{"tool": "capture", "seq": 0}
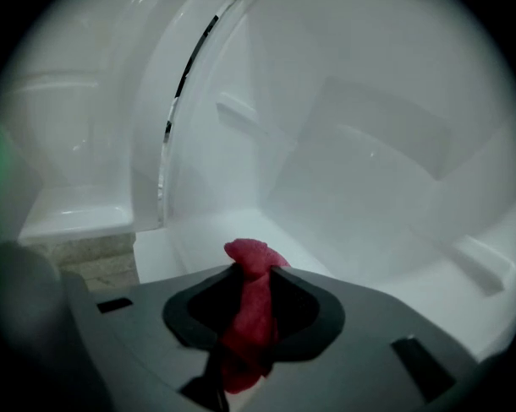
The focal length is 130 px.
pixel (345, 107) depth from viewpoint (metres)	0.130
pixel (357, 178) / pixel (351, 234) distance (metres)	0.074
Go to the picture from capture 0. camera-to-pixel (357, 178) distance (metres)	0.138
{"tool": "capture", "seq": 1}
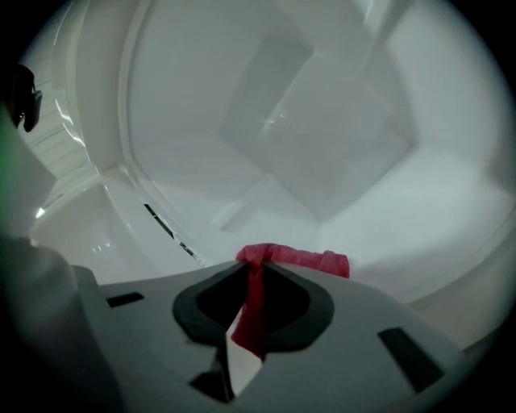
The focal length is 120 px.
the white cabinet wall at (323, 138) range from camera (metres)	0.148
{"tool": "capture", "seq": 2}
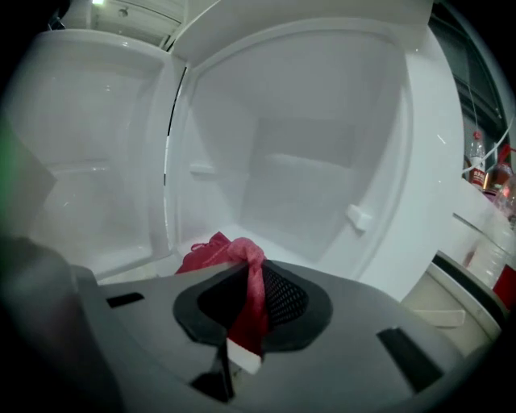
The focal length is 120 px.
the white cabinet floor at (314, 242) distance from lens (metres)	0.214
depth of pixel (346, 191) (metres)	0.174
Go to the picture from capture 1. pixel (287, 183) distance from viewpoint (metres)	0.205
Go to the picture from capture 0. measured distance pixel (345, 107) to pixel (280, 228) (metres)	0.212
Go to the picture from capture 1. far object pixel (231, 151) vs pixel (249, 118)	pixel (231, 151)
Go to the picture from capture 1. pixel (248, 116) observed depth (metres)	0.171
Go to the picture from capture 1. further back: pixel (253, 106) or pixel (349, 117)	pixel (253, 106)
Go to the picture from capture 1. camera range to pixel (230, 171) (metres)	0.205
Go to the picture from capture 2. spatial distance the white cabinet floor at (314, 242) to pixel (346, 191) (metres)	0.107
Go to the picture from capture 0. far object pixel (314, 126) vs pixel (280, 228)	pixel (280, 228)
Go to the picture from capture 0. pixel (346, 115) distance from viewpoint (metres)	0.132
